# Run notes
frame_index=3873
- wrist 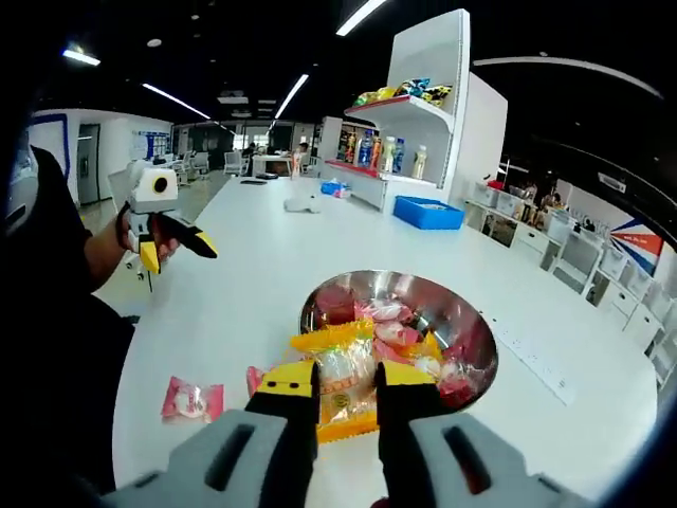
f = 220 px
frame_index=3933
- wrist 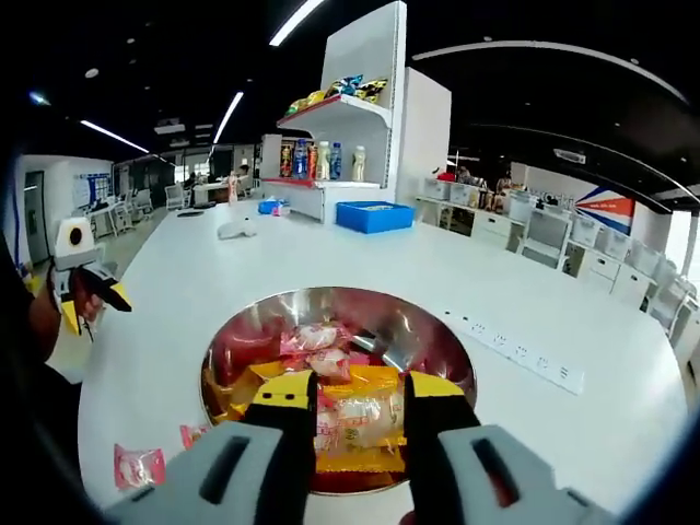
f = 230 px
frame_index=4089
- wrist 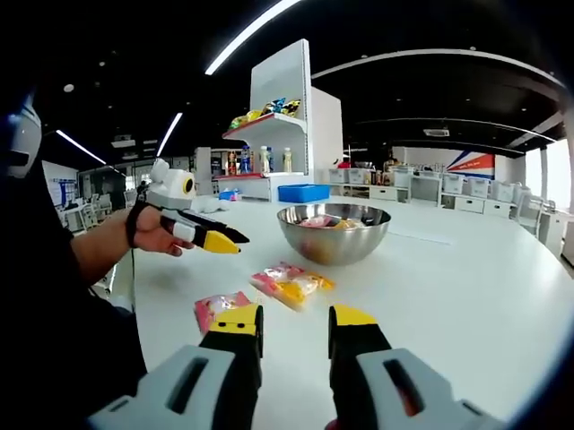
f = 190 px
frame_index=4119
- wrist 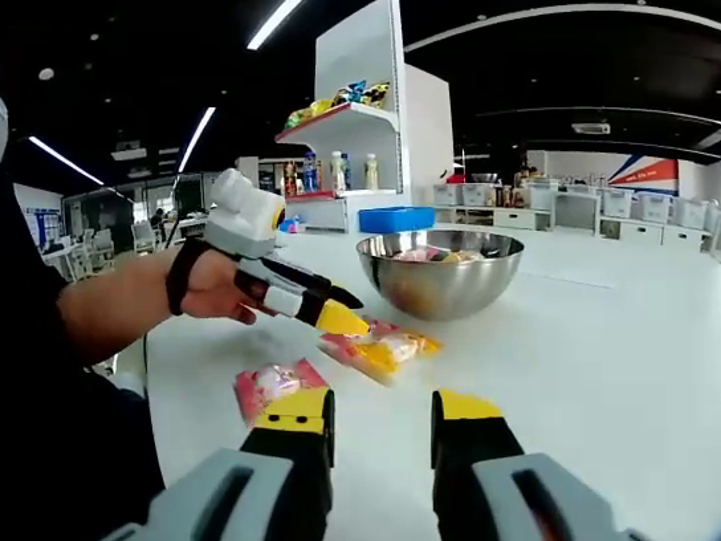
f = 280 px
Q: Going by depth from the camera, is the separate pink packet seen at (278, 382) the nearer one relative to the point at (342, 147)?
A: yes
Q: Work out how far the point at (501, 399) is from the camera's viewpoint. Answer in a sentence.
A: The point at (501, 399) lies at roughly 7.0 inches from the camera.
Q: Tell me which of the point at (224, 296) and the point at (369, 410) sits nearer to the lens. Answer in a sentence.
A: Between the point at (224, 296) and the point at (369, 410), the one that comes first in depth is the point at (369, 410).
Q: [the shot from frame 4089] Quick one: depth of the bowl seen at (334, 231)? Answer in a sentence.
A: The z-distance from the camera to the bowl seen at (334, 231) is 9.5 inches.
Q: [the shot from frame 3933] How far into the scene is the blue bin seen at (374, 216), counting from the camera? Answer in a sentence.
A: The depth of the blue bin seen at (374, 216) is 31.1 inches.
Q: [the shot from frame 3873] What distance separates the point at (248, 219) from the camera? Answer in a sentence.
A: By my estimate, the point at (248, 219) is 26.1 inches from the camera.
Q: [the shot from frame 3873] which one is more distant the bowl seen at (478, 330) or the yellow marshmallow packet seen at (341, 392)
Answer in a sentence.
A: Looking at the bowl seen at (478, 330) and the yellow marshmallow packet seen at (341, 392), the one further back is the bowl.
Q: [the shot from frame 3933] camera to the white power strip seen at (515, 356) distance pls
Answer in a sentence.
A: The z-distance from the camera to the white power strip seen at (515, 356) is 10.3 inches.
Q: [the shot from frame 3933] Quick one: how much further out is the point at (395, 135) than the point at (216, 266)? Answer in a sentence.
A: From the viewpoint, the point at (395, 135) is farther than the point at (216, 266) by approximately 19.5 inches.
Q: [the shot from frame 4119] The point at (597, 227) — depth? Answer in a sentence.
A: Looking through the camera, the point at (597, 227) is about 62.1 inches away.
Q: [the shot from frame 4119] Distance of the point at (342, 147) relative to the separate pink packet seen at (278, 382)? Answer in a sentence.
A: From the separate pink packet seen at (278, 382) to the point at (342, 147) it is 55.8 inches.
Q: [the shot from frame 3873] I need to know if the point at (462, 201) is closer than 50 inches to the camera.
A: no
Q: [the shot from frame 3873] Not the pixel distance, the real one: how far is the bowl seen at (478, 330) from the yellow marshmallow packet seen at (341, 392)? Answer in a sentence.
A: The 3D distance between the bowl seen at (478, 330) and the yellow marshmallow packet seen at (341, 392) comes to 7.4 inches.
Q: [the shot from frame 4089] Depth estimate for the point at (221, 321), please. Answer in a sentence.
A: The distance from the camera to the point at (221, 321) is 3.0 inches.
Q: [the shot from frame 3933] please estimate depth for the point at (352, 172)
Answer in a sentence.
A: The distance between the lens and the point at (352, 172) is 40.9 inches.
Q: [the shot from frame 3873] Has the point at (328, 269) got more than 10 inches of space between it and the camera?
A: yes
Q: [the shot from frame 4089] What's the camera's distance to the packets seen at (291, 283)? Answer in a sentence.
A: The scene depth at the packets seen at (291, 283) is 9.6 inches.
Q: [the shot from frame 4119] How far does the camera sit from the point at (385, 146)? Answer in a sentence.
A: The depth of the point at (385, 146) is 48.8 inches.
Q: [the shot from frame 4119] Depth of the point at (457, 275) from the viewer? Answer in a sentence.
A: From where the picture was taken, the point at (457, 275) is about 9.4 inches away.
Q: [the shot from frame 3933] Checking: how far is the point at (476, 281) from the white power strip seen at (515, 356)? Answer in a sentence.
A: The direct distance between the point at (476, 281) and the white power strip seen at (515, 356) works out to 10.0 inches.
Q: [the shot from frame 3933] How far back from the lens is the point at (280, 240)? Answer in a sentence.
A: The point at (280, 240) lies at roughly 26.6 inches from the camera.
